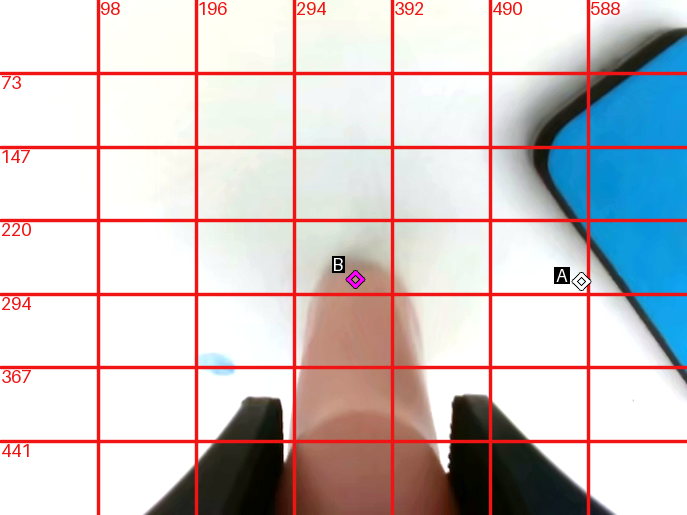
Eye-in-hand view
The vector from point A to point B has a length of 58 millimeters.
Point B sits 161 millimeters from the camera.
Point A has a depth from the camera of 168 millimeters.
